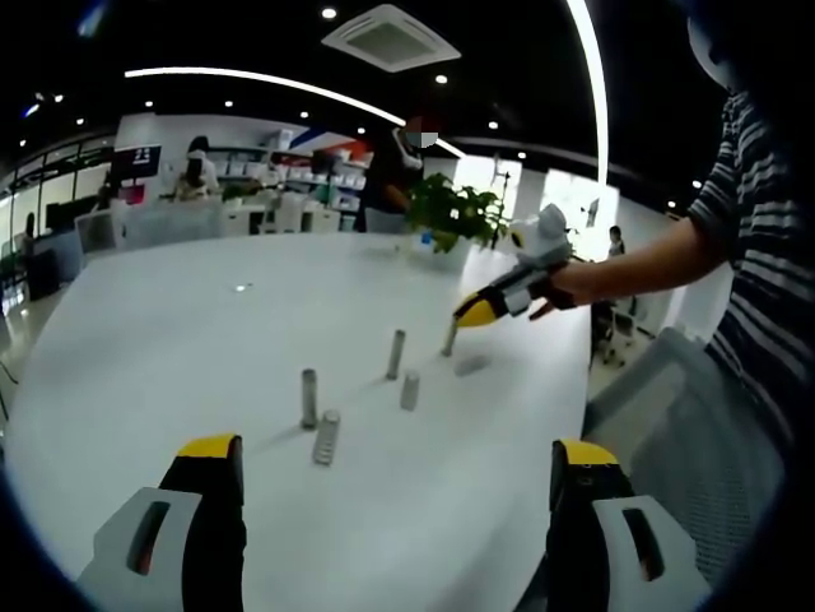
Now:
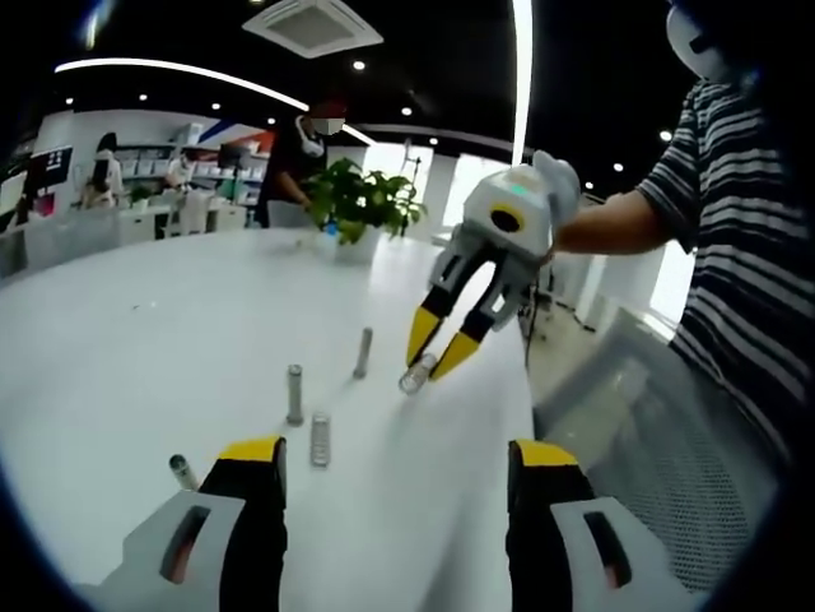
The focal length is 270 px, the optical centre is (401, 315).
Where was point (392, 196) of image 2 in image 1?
[483, 211]
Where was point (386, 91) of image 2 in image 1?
[470, 104]
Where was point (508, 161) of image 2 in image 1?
[595, 177]
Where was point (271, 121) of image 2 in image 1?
[361, 131]
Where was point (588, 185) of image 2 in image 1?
[671, 204]
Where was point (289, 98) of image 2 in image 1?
[376, 109]
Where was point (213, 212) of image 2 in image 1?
[308, 214]
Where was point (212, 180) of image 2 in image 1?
[305, 184]
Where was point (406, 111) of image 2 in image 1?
[493, 125]
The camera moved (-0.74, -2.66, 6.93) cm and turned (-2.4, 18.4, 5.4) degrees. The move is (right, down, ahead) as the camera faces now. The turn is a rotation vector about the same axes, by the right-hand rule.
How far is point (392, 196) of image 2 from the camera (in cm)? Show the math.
Match in image 1: (483, 211)
Lens distortion: too large to triangulate
Depth ~ 75.6 cm
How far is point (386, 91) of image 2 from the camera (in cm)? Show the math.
Match in image 1: (470, 104)
Lens distortion: too large to triangulate
Depth ~ 302.3 cm
